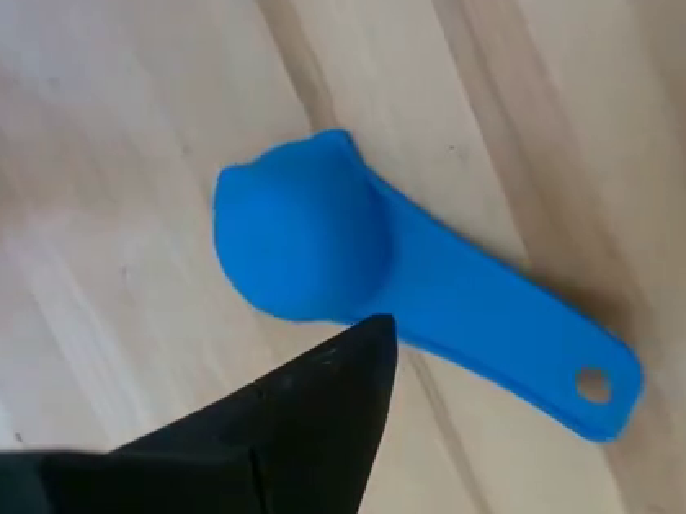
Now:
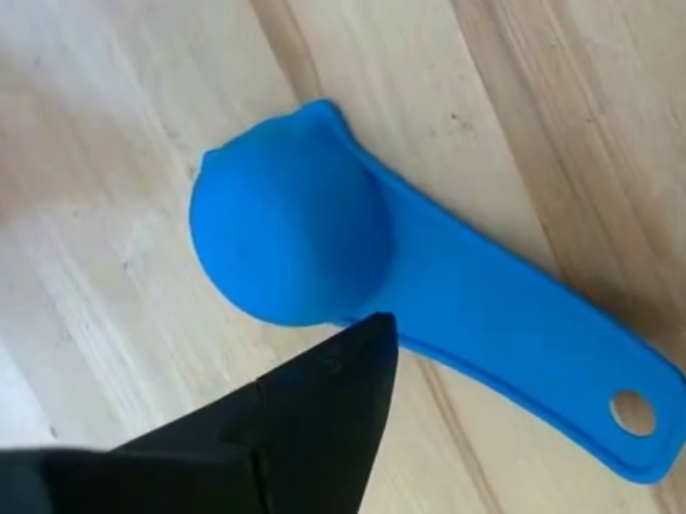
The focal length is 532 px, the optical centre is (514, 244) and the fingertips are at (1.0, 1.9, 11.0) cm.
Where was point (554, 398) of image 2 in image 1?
[526, 374]
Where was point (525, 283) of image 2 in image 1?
[505, 284]
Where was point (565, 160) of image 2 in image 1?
[540, 183]
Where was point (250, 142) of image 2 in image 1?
[270, 161]
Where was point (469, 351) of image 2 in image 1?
[456, 338]
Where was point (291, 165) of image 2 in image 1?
[306, 182]
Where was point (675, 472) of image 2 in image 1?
[625, 432]
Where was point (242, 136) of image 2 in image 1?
[262, 156]
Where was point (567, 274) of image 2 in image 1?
[539, 274]
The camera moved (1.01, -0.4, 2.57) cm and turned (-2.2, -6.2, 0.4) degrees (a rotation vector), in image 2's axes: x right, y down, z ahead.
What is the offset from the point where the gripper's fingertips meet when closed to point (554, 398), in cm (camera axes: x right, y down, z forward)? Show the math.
Same point in image 1: (526, 374)
Lens distortion: small
Corrected for the turn = (526, 374) rotated by (2.2, 6.2, -0.4) degrees = (584, 353)
Disparity in y = 353 - 398 = -45 px
Pixels from centre = 353 - 244 = 109 px
Depth = (focal length × move down - pixels from centre × move ahead) / disparity = (532 × (-0.4) - 109 × 2.57) / (-45) = (-212.8 - 280.13) / (-45) = -492.93 / (-45) = 11.0 cm
Right of the camera = (x - centre x) × depth / focal length = (554 - 514) × 11.0 / 532 = 0.8 cm
Down from the camera = (y - centre y) × depth / focal length = (398 - 244) × 11.0 / 532 = 3.2 cm
Offset = (right, down, depth) - fingertips = (0.8, 3.2, 11.0) - (1.0, 1.9, 11.0) = (-0.2, 1.3, 0.0) cm
Would the fingertips close on that exact spot? maybe
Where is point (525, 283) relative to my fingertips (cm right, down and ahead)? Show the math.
Same point in image 1: (505, 284)
Lens distortion: small
Corrected for the turn = (505, 284) rotated by (2.2, 6.2, -0.4) degrees = (563, 263)
Disparity in x = 563 - 525 = 38 px
Pixels from centre = 563 - 514 = 49 px
Depth = (focal length × move right - pixels from centre × move ahead) / disparity = (532 × 1.01 - 49 × 2.57) / 38 = (537.32 - 125.93) / 38 = 411.39 / 38 = 10.8 cm
Right of the camera = (x - centre x) × depth / focal length = (525 - 514) × 10.8 / 532 = 0.2 cm
Down from the camera = (y - centre y) × depth / focal length = (283 - 244) × 10.8 / 532 = 0.8 cm
Offset = (right, down, depth) - fingertips = (0.2, 0.8, 10.8) - (1.0, 1.9, 11.0) = (-0.8, -1.1, -0.2) cm
Would the fingertips close on that exact spot? maybe
